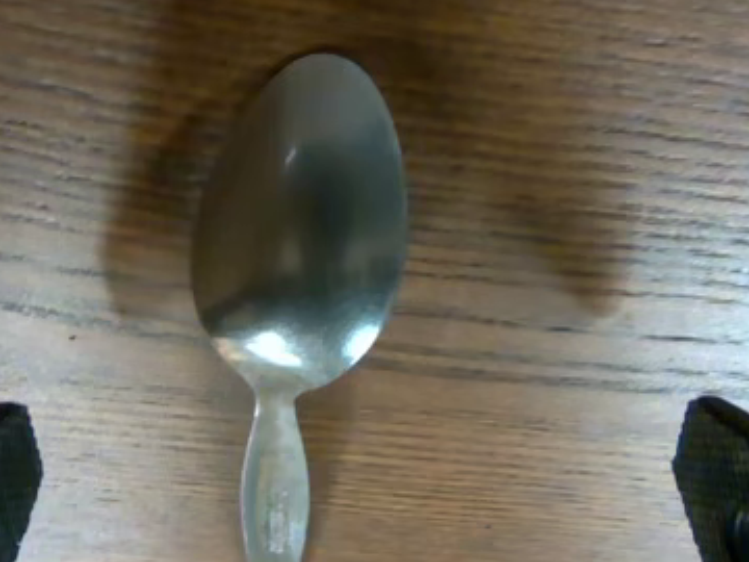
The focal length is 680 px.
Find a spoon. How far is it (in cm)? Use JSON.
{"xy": [302, 213], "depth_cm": 8.5}
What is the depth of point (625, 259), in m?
0.100
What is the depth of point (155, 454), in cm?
12.3
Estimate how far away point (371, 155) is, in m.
0.085
